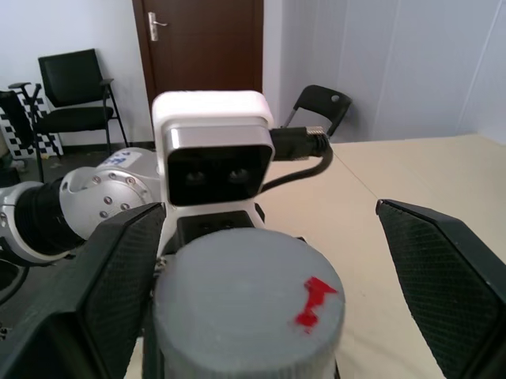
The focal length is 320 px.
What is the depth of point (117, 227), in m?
0.074
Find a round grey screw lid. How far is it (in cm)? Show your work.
Position in the image: (236, 317)
Opposite edges: (155, 303), (344, 303)
Size in pixels = 344 − 155 = 189 px
Physical size ≈ 4.5 cm
Depth = focal length × physical size ÷ size in pixels = 320 × 4.5 ÷ 189 = 7.6 cm
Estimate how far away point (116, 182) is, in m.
0.205
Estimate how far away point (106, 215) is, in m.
0.209
